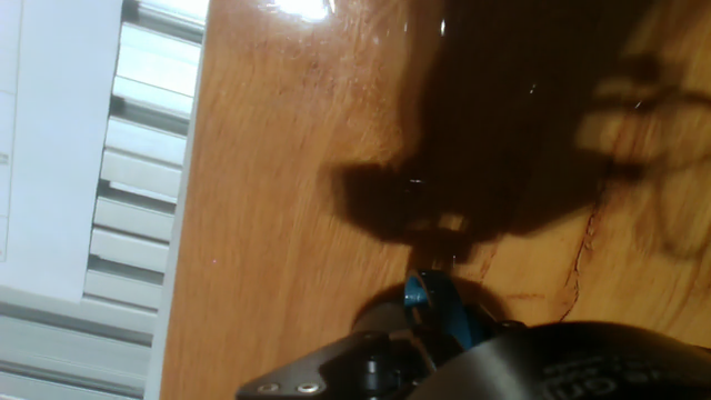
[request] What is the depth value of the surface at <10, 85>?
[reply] Around 25.3 cm.
